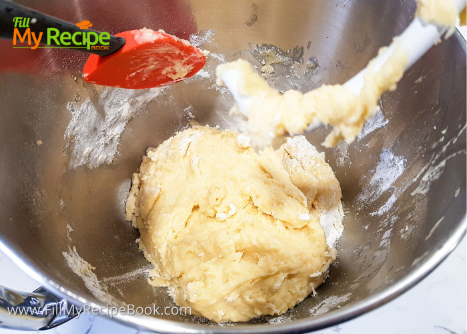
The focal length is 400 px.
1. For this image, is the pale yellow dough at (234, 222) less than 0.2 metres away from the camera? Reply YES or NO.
NO
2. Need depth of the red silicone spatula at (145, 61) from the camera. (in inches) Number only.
9.7
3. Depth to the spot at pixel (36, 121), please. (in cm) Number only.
23.1
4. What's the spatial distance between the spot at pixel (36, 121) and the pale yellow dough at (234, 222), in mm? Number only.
132
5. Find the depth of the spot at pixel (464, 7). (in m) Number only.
0.183
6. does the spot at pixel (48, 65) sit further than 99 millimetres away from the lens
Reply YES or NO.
YES
